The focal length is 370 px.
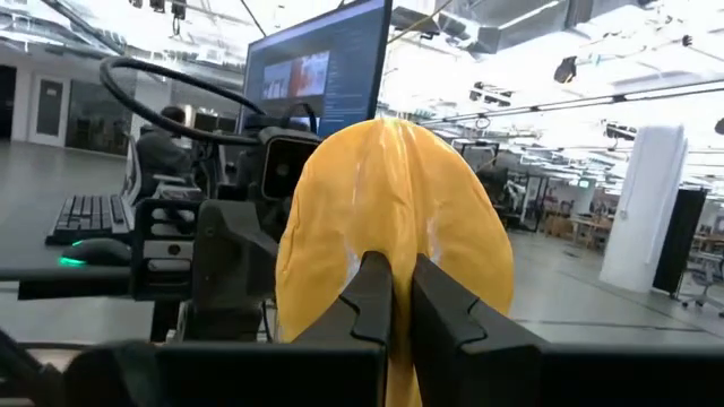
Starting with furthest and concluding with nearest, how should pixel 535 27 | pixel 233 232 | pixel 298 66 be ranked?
1. pixel 535 27
2. pixel 298 66
3. pixel 233 232

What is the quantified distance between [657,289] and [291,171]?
673.1 centimetres

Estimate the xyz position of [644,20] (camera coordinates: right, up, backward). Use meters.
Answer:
(3.175, 2.074, -4.111)

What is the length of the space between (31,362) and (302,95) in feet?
2.408

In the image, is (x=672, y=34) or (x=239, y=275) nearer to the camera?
(x=239, y=275)

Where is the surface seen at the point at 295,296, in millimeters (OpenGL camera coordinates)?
(-21, -28, -114)

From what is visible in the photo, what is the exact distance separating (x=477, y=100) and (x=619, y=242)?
9.698ft

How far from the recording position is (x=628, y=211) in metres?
5.229

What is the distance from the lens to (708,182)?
5.192 m

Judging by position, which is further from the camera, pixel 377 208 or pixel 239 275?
pixel 239 275

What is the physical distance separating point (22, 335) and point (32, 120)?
6876 millimetres

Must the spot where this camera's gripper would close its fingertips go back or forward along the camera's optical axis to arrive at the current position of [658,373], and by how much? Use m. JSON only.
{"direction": "back", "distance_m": 0.074}

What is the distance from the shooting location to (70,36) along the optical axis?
5372mm

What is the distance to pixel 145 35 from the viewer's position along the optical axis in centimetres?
534.2

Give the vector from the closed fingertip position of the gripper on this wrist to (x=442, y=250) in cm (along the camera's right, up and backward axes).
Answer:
(1.4, 0.5, -0.2)

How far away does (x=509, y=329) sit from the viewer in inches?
2.44

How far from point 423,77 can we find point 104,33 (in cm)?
474.4

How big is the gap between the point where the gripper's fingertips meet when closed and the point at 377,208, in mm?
19

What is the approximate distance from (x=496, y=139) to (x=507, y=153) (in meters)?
0.326

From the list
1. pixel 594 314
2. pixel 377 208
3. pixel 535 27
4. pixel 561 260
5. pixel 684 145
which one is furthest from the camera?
pixel 561 260

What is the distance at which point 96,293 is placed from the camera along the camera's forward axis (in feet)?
2.116

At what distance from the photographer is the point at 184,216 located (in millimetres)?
222

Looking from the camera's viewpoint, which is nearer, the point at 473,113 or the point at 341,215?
the point at 341,215

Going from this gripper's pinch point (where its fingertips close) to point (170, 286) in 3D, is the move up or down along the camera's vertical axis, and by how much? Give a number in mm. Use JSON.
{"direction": "down", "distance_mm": 30}

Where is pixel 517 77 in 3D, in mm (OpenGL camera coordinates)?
(2448, 2011, -5773)

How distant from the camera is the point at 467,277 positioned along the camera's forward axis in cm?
11.2

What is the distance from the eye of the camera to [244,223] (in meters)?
0.202
